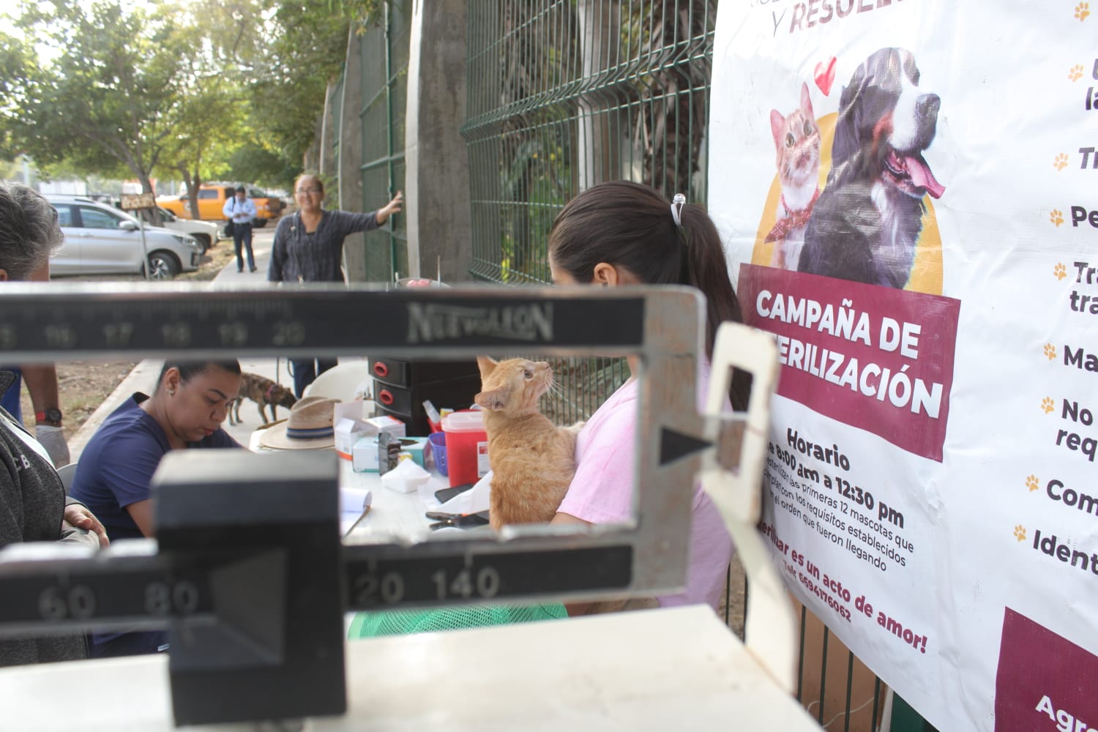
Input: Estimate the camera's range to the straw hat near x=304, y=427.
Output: About 312.1 centimetres from the camera.
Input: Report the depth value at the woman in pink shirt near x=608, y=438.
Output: About 191.8 centimetres.
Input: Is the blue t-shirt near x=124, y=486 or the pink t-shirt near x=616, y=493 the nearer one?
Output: The pink t-shirt, I think.
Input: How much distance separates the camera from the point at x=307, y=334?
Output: About 93.7 centimetres from the camera.
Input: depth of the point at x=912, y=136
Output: That's 155.8 centimetres.
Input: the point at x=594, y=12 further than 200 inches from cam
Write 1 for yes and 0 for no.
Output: 0
